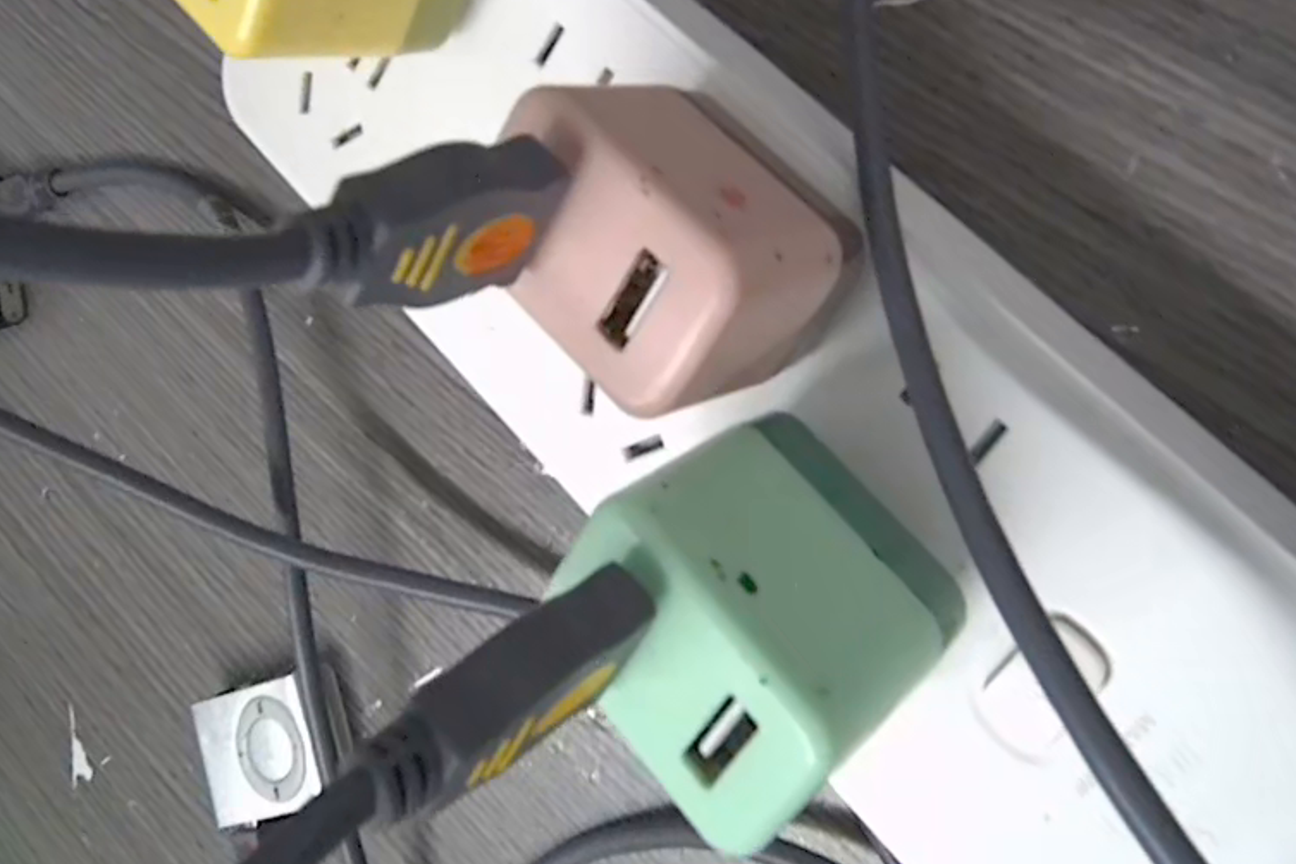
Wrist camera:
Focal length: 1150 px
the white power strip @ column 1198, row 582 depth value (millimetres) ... 154
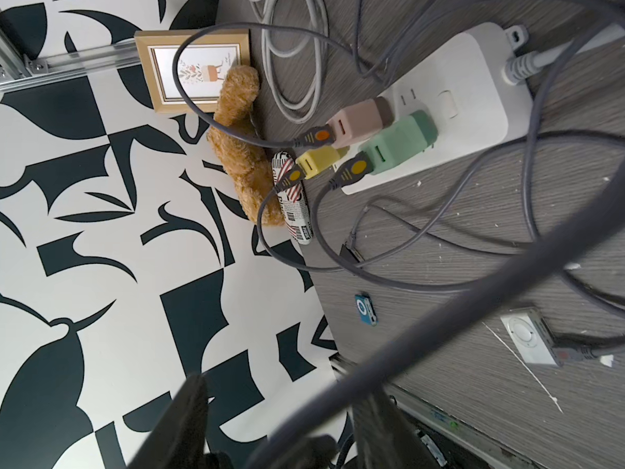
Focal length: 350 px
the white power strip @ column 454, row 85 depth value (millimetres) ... 240
